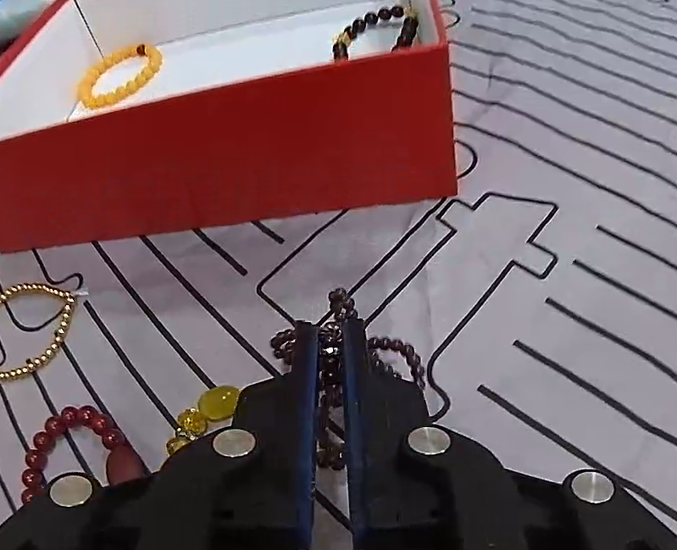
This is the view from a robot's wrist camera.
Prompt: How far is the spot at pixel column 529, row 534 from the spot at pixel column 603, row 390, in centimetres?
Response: 9.0 cm

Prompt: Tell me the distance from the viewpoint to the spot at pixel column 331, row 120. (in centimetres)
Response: 16.5 cm

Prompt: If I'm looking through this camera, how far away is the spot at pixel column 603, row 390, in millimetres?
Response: 142 mm

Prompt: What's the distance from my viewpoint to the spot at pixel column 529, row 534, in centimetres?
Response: 6.8 cm

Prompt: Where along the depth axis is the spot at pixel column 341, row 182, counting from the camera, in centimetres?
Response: 18.9 cm

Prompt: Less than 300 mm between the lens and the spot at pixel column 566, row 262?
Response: Yes

